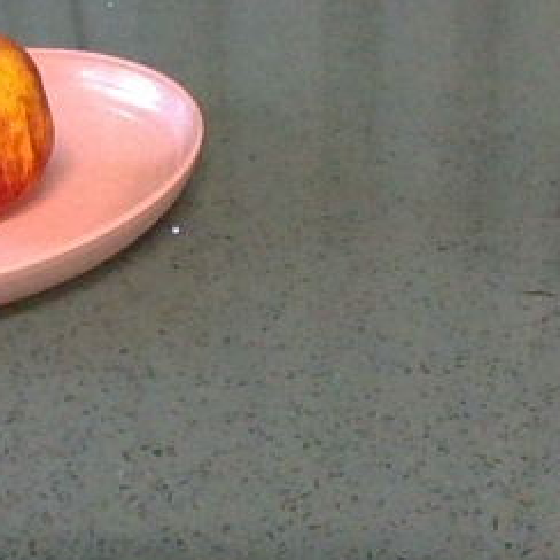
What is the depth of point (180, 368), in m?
0.29
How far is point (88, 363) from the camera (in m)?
0.29
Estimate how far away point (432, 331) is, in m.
0.30
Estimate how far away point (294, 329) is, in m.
0.30
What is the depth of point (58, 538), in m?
0.23
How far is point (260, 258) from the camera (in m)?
0.34
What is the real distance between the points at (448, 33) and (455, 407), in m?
0.32
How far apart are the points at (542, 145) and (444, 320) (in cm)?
14.1
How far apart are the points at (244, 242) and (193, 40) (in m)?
0.22
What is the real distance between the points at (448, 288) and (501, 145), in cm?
11.5
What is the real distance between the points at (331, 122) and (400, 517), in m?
0.24
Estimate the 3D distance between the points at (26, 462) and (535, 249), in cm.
19.6
